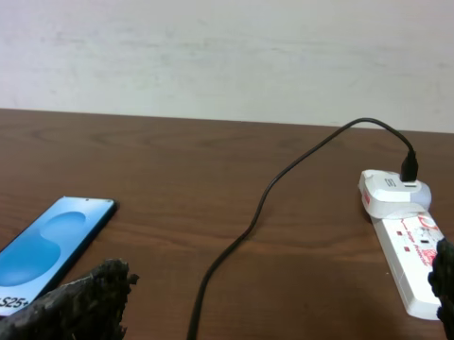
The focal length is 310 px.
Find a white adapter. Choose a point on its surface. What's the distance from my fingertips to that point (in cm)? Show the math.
Where the fingertips would meet: at (268, 281), depth ≈ 9.5 cm
White adapter: at (396, 201), depth ≈ 32.0 cm
Ahead = object depth − fingertip depth = 32.0 − 9.5 = 22.5 cm
Right of the fingertips ≈ 13.4 cm
Down from the fingertips ≈ 0.0 cm
Straight-line distance = √(ahead² + right² + down²) = √(22.5² + 13.4² + 0.0²) = 26.2 cm
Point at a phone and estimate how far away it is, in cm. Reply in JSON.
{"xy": [24, 272], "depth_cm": 27.5}
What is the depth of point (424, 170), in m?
0.47
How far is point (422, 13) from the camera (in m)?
0.50
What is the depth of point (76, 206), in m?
0.35
